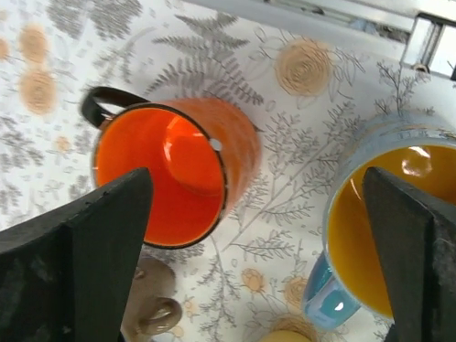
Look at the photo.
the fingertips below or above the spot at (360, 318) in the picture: above
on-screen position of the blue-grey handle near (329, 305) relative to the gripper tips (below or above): below
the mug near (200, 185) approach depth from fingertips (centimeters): 8.4
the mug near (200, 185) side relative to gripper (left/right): left
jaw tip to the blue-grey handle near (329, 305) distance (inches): 3.7
